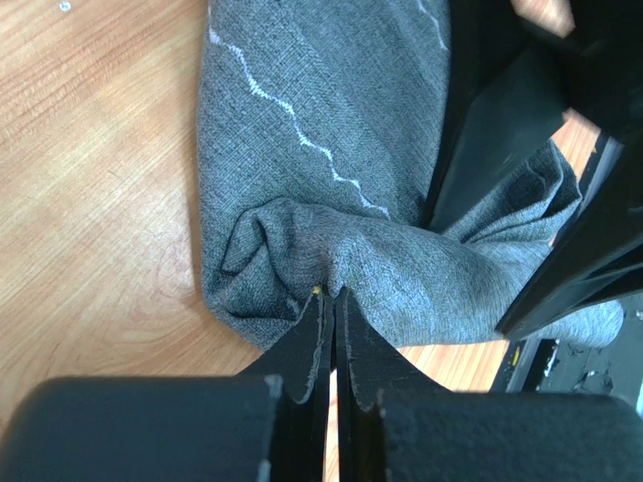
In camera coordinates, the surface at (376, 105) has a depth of 18.7 centimetres.
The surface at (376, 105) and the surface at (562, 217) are 12.1 centimetres apart.
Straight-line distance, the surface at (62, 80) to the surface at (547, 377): 28.8 centimetres.
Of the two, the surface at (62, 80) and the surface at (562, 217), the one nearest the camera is the surface at (62, 80).
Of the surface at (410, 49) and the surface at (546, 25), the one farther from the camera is the surface at (410, 49).
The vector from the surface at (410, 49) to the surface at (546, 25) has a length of 6.1 centimetres.
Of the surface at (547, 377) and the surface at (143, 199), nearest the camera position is the surface at (143, 199).
